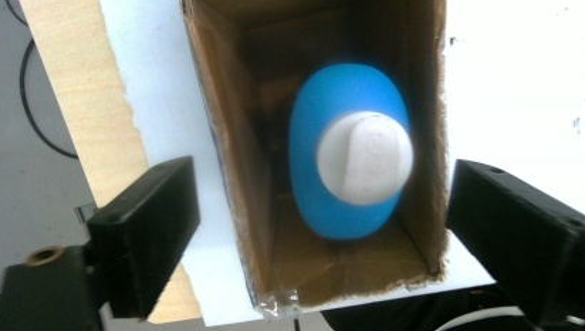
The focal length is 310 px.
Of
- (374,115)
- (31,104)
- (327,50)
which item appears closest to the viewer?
(374,115)

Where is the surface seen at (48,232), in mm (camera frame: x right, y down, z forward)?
(-838, 230, 1049)

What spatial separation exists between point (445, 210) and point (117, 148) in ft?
1.020

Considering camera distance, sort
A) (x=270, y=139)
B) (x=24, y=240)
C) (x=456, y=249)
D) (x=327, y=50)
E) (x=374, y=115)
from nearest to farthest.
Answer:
1. (x=374, y=115)
2. (x=327, y=50)
3. (x=270, y=139)
4. (x=456, y=249)
5. (x=24, y=240)

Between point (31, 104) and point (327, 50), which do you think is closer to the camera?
point (327, 50)

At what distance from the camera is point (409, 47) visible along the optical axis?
146mm

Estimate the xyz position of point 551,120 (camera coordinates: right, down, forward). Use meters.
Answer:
(0.243, -0.043, 0.287)

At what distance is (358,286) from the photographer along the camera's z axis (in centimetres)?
15.7

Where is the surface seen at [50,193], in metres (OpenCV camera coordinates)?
(-0.806, 0.095, 1.015)

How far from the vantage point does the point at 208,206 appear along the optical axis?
31.3 centimetres

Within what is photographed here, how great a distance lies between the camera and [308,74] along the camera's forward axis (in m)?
0.275

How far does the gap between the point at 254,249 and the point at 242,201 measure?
27mm

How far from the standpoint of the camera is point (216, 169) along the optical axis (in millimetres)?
305

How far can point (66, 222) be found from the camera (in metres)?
1.039

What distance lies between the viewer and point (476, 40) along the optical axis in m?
0.270

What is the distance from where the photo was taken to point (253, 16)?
0.209 metres

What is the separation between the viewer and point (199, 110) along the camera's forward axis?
292 mm

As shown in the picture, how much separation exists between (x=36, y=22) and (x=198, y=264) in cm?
28.4

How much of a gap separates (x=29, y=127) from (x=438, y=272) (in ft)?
4.016

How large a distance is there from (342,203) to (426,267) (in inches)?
2.68

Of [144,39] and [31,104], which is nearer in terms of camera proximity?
[144,39]

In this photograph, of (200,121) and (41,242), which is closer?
(200,121)

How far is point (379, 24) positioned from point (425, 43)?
6.7 centimetres
